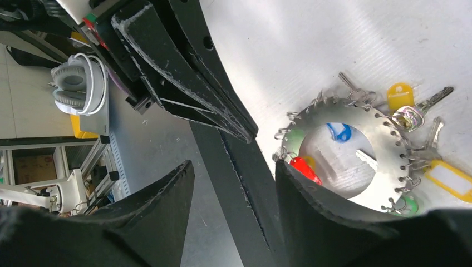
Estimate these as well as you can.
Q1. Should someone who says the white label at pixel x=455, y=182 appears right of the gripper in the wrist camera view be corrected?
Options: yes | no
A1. no

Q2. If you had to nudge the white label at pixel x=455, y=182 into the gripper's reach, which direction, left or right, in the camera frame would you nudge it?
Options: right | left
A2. left

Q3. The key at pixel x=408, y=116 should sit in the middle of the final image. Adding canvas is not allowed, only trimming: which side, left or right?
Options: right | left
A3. left

